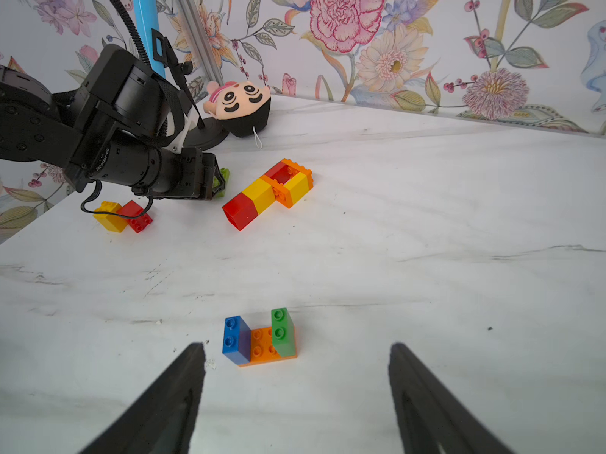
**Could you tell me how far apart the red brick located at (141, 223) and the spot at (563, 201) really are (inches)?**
24.3 inches.

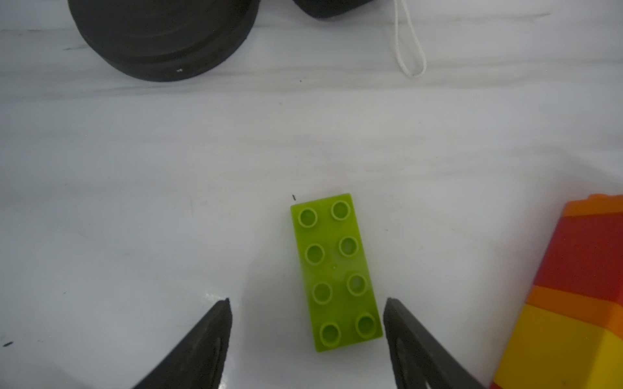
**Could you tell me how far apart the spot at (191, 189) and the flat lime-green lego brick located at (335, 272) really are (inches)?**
3.4 inches.

